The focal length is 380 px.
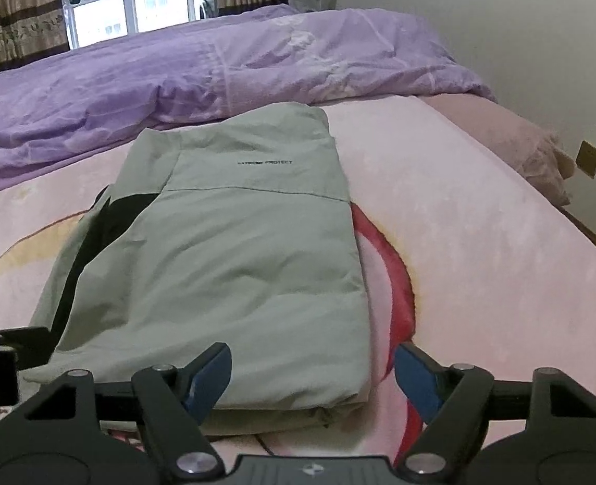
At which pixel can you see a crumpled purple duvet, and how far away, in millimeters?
(154, 86), 587 millimeters

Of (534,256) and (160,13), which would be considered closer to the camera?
(534,256)

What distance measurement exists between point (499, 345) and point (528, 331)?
3.4cm

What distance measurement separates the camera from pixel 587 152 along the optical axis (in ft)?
3.029

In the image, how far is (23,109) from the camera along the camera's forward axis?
65.3 centimetres

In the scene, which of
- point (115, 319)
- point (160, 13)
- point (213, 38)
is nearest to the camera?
point (115, 319)

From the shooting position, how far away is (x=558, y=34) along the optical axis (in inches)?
34.39

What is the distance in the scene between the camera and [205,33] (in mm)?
802

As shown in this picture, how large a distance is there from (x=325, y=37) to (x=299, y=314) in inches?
27.94

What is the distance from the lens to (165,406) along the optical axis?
73 mm

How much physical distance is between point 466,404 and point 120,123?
2.120ft

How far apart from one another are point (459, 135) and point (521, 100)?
84.2 centimetres

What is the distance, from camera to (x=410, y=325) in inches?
11.46

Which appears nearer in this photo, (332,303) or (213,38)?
(332,303)

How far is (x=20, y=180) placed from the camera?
51.6 cm

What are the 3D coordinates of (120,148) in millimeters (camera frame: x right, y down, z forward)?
(-282, -150, 560)

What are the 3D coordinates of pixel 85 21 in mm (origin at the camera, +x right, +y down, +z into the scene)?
(-1852, -1932, 2606)

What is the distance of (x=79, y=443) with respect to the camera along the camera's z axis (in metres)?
0.054
